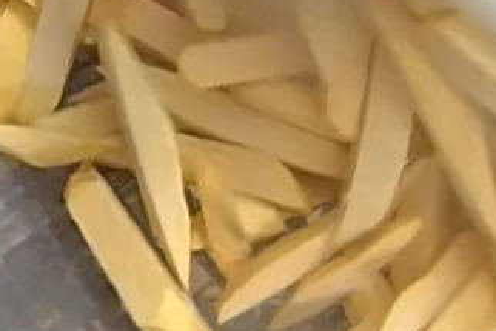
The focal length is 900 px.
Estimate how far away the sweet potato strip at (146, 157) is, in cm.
57.2
